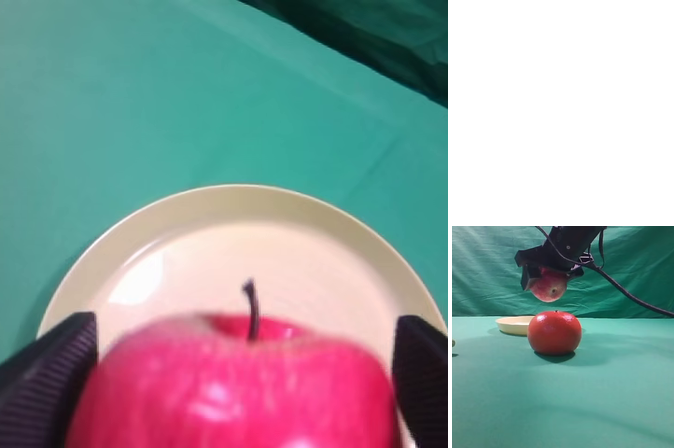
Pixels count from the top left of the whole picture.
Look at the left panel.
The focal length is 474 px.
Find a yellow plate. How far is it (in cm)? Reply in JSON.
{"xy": [226, 242], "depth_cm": 27.0}
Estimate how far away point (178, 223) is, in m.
0.268
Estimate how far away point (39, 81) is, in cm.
35.1
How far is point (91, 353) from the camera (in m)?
0.118
